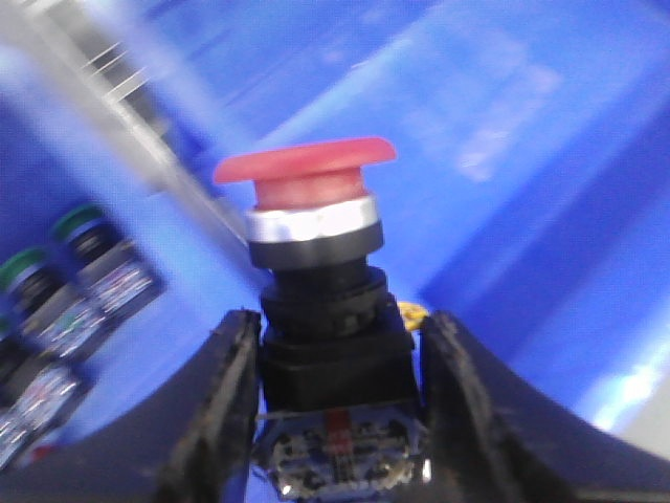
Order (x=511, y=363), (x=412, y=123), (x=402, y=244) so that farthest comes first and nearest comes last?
(x=412, y=123) > (x=402, y=244) > (x=511, y=363)

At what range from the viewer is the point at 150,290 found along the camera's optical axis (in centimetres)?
35.3

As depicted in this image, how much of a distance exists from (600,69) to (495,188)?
0.15m

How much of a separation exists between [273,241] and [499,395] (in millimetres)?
49

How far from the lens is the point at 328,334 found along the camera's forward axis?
0.339ft

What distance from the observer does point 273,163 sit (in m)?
0.10

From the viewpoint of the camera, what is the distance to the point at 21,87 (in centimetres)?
24.2

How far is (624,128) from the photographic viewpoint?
0.43m

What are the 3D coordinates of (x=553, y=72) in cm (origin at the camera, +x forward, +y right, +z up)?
(45.2, 19.0, 13.5)

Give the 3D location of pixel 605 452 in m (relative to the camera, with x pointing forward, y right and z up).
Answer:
(0.064, 0.033, -0.028)

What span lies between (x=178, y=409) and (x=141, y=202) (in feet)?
0.55

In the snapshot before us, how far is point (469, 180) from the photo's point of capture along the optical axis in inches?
16.34

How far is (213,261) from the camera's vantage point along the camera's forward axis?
217 millimetres

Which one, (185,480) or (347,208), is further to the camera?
(347,208)

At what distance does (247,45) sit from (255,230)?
317 mm

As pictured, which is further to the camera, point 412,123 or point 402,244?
point 412,123

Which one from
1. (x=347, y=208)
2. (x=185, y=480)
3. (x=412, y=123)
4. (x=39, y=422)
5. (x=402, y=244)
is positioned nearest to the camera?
(x=185, y=480)

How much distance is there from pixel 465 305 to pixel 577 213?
0.394ft

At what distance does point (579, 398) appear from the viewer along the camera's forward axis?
0.703 ft

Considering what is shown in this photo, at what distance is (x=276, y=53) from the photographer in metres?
0.42

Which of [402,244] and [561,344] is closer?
[561,344]

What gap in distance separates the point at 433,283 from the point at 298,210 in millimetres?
300

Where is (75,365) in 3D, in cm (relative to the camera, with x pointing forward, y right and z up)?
(34.1, -17.1, -9.0)
